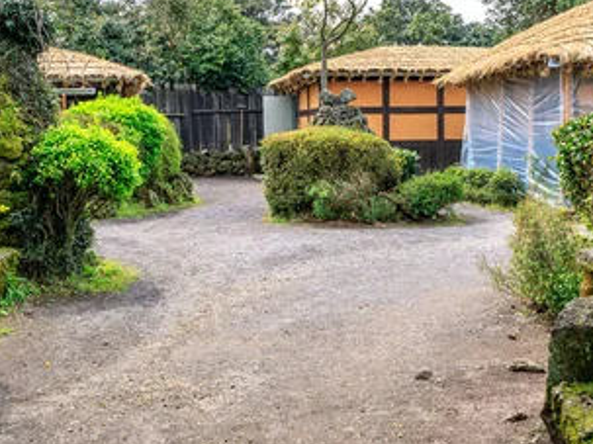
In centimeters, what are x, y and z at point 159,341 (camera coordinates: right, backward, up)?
(-109, -548, -93)

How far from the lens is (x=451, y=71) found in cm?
1781

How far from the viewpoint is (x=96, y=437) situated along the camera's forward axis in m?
3.62

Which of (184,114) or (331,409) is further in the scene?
(184,114)

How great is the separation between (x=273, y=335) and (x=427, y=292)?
1.95 m

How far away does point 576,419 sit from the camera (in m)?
3.11

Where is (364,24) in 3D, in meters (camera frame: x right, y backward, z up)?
(2.77, -27.88, 8.07)

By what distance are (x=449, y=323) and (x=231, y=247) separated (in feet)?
14.1

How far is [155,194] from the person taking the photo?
44.7ft

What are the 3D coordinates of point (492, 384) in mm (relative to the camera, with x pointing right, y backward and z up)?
(1156, -4361, -956)

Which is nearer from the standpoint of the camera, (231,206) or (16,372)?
(16,372)

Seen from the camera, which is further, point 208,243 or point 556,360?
point 208,243

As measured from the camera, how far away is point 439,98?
63.5 ft

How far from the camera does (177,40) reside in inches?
921

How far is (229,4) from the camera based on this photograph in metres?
23.0

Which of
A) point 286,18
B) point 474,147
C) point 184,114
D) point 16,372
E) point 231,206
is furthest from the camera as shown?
point 286,18

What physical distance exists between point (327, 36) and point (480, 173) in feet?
21.4

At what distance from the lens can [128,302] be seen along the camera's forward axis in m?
6.62

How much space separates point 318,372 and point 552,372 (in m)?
1.60

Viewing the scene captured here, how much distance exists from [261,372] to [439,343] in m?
1.39

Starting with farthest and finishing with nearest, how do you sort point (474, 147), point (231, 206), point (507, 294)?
point (474, 147), point (231, 206), point (507, 294)

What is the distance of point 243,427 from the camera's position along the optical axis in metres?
3.77

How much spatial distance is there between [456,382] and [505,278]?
7.26 ft
